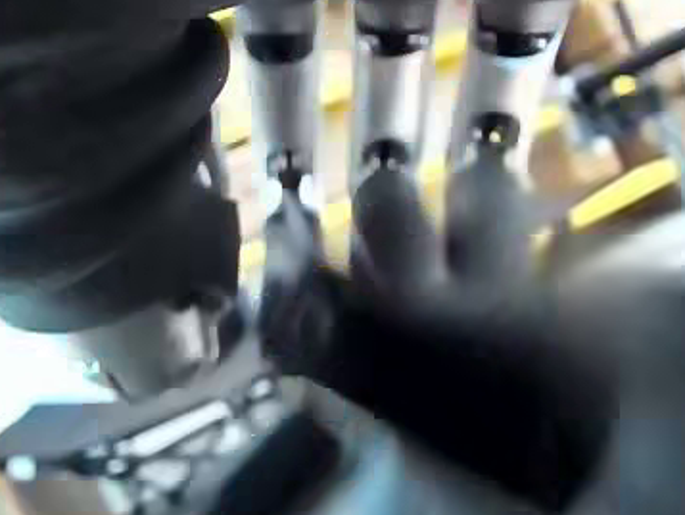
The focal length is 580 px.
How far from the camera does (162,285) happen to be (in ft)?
0.292

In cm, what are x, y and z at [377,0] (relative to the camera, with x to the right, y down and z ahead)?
(0.6, -4.1, 9.1)

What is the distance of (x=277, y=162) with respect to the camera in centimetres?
12.3

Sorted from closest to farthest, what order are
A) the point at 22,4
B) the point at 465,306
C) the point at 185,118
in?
the point at 22,4 < the point at 185,118 < the point at 465,306

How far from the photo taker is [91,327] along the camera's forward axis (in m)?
0.087

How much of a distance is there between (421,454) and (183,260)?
4.6 centimetres

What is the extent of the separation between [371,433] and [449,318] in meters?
0.022

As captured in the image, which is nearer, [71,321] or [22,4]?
[22,4]

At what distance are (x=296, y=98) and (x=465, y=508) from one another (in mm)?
78

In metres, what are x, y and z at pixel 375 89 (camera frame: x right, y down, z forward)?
(0.007, -0.035, 0.118)

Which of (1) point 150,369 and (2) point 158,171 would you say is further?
(1) point 150,369

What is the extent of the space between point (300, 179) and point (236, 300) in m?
0.031

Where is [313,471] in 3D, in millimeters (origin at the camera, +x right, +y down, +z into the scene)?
(-5, 39, 107)

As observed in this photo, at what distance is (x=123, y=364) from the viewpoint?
10.1 cm

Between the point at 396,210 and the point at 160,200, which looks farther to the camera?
the point at 396,210

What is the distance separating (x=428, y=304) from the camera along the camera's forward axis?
0.322 feet

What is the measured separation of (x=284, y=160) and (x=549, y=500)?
8.0 cm

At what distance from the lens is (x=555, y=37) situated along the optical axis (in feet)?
0.350

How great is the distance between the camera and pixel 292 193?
121 millimetres

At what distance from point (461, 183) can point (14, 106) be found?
81 millimetres

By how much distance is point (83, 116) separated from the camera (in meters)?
0.056

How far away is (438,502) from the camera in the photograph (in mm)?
82

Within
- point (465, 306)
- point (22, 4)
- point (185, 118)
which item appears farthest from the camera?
point (465, 306)
